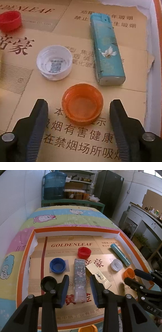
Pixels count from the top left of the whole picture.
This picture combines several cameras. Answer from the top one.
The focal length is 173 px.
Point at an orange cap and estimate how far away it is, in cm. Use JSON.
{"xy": [83, 104], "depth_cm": 12.9}
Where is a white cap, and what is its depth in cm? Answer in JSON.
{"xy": [54, 62], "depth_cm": 14.8}
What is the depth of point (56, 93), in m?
0.14
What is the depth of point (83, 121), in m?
0.12
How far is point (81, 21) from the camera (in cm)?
19.7
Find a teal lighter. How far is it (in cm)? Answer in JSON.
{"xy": [105, 49], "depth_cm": 15.2}
